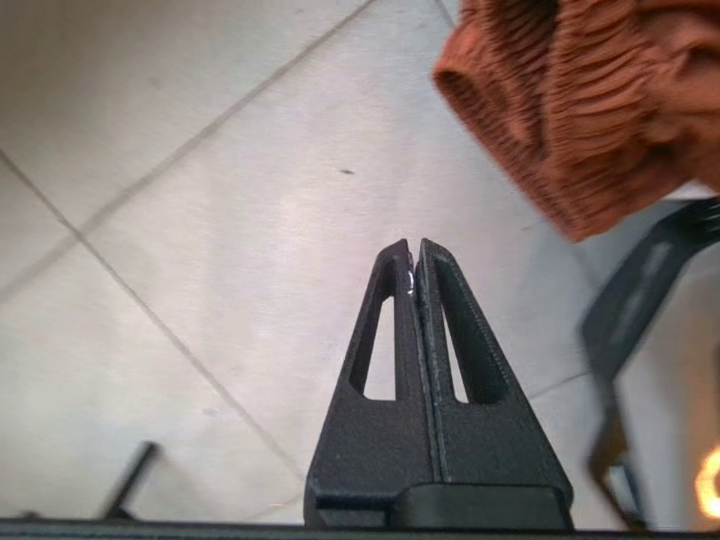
Query: how far away is the point at (239, 40) from the camera in this shot
a: 608 millimetres b: 375 millimetres
Result: a
Query: Compute the norm of the vector from the point at (568, 57) to the point at (275, 251).
a: 330 millimetres b: 574 millimetres c: 190 millimetres
Result: b
Query: How far is the point at (566, 300) from me, looking through this camera?
a: 3115 millimetres b: 720 millimetres c: 346 millimetres d: 1498 millimetres
Result: b
Query: From this vantage point, how far off is the point at (16, 187)?
a: 710 millimetres b: 1648 millimetres c: 1082 millimetres
Result: a
Query: What's the camera depth reading for the point at (568, 57)?
a: 90 millimetres b: 179 millimetres c: 45 millimetres d: 355 millimetres
Result: b
